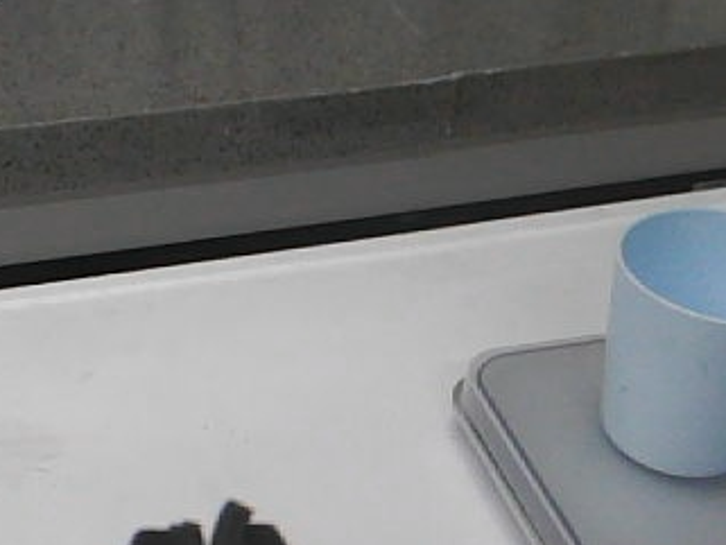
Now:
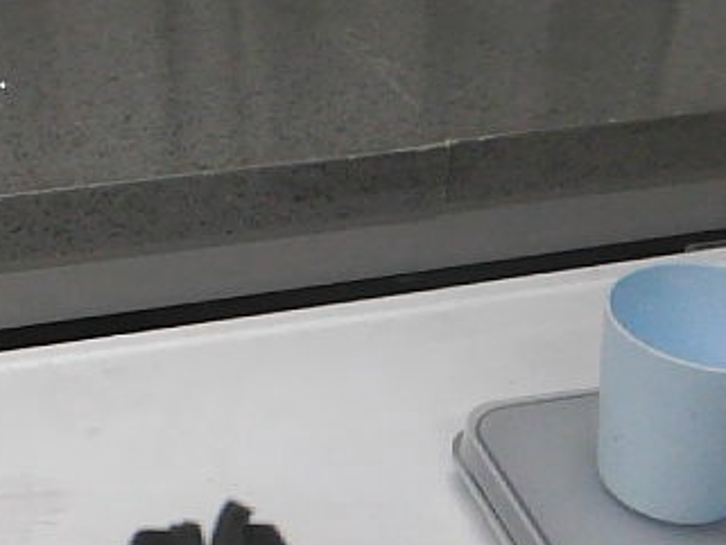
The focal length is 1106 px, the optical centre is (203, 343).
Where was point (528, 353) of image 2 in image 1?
[531, 296]
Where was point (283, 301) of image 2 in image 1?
[281, 239]
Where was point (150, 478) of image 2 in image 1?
[144, 423]
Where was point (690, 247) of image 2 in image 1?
[699, 186]
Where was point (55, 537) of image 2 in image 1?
[47, 483]
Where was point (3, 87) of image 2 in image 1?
out of view
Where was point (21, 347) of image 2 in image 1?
[12, 284]
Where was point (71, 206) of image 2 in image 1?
[63, 141]
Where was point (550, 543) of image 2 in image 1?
[552, 497]
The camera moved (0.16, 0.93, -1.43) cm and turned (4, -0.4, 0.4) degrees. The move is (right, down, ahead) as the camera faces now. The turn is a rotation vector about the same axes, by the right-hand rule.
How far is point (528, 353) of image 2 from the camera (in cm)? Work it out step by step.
Same point in image 1: (531, 296)
Lens distortion: small
Without the rotation = (531, 296) rotated by (-4, 0.4, -0.4) degrees = (539, 371)
Shift in y = 371 - 353 = 18 px
Pixels from centre = 371 - 343 = 28 px
Depth = (focal length * move down - pixels from centre * move ahead) / shift = (1106 * 0.93 - 28 * (-1.43)) / 18 = (1028.58 - (-40.04)) / 18 = 1068.62 / 18 = 59.4 cm
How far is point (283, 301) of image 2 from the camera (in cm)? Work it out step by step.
Same point in image 1: (281, 239)
Lens distortion: small
Without the rotation = (281, 239) rotated by (-4, 0.4, -0.4) degrees = (288, 316)
Shift in y = 316 - 301 = 15 px
Pixels from centre = 316 - 343 = -27 px
Depth = (focal length * move down - pixels from centre * move ahead) / shift = (1106 * 0.93 - (-27) * (-1.43)) / 15 = (1028.58 - 38.61) / 15 = 989.97 / 15 = 66.0 cm
